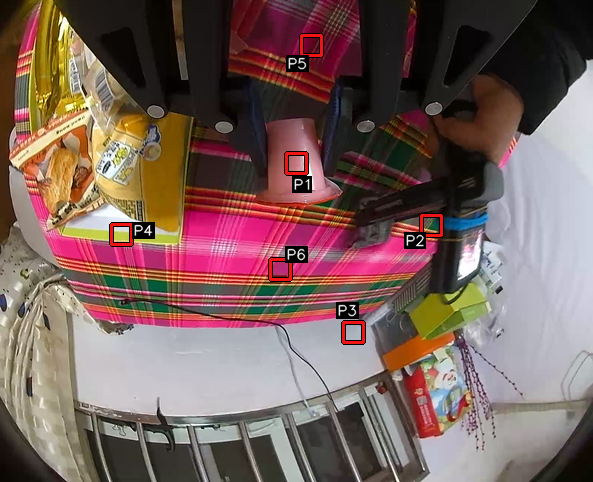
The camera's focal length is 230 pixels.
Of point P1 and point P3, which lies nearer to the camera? point P1
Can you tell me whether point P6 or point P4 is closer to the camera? point P4
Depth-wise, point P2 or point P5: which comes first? point P5
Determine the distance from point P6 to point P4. 9.1 in
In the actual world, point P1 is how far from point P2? 15.0 in
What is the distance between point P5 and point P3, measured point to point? 33.8 in
